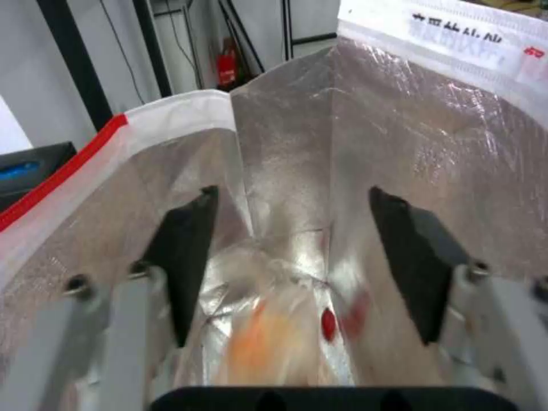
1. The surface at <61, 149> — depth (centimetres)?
Depth: 64.2 cm.
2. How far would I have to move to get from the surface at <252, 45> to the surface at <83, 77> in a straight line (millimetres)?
Roughly 2221 mm.
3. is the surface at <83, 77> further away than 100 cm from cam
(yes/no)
no
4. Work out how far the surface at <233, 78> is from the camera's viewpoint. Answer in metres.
The depth is 2.555 m.
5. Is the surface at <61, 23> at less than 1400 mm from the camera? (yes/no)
yes
